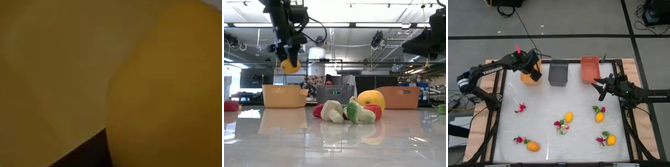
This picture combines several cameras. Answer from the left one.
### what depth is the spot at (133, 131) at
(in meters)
It's 0.086 meters away.

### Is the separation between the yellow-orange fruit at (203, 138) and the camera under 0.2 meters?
yes

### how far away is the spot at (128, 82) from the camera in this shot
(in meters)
Looks like 0.093 meters.

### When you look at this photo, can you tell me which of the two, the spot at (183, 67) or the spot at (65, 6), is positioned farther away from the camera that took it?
I'd go with the spot at (65, 6).

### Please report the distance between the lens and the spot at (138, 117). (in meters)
Estimated at 0.086 meters.

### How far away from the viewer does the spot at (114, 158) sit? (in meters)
Somewhere near 0.089 meters.

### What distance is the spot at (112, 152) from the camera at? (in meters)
The depth is 0.089 meters.

